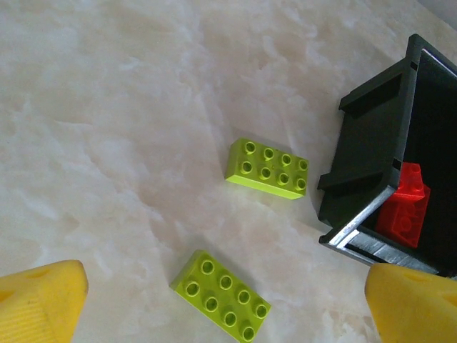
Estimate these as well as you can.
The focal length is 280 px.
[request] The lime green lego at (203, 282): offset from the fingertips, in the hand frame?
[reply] Move 1.4 cm to the left, 7.1 cm down and 6.3 cm forward.
